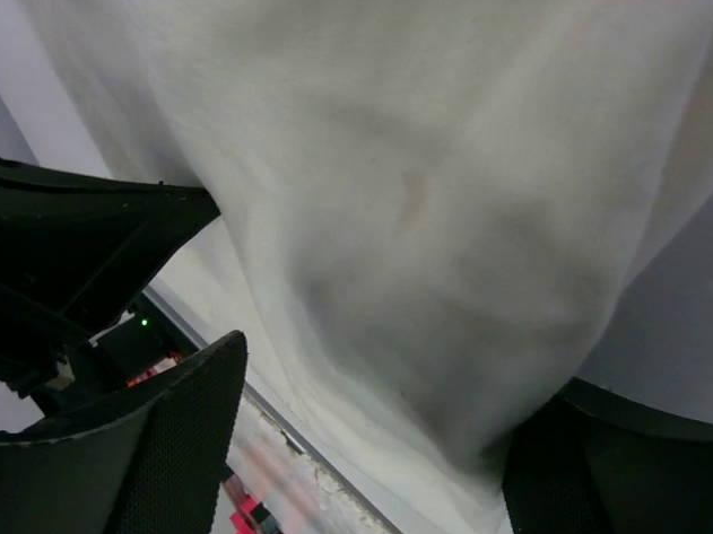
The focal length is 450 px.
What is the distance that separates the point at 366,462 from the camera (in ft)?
0.627

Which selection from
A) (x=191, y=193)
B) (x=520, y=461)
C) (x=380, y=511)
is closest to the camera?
(x=520, y=461)

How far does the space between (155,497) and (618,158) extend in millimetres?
98

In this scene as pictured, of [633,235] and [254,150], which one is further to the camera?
[254,150]

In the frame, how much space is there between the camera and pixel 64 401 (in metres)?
0.428

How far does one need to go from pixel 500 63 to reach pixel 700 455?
0.058 m

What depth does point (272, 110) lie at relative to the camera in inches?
4.53

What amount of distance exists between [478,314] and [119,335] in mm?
486

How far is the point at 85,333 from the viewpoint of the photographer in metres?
0.184

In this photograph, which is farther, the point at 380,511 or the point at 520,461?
the point at 380,511

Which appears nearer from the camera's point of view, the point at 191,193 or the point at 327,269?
the point at 327,269

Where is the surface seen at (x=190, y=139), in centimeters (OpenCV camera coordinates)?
(-6.0, -4.6, 16.2)

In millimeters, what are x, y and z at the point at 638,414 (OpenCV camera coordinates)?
(48, 25, 73)

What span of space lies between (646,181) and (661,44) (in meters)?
0.018

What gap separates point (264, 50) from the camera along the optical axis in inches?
4.04

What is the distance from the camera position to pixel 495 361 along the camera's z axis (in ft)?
0.329

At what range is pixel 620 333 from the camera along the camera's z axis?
10.5 cm

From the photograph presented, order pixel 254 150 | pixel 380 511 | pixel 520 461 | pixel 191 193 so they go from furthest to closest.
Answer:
pixel 380 511 > pixel 191 193 > pixel 254 150 > pixel 520 461

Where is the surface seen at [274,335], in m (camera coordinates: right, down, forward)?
(-0.036, 0.030, 0.195)

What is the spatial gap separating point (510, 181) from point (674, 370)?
0.066m

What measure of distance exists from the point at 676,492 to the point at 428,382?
73mm

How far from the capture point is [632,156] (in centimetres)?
6.3

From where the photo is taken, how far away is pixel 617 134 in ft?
0.204
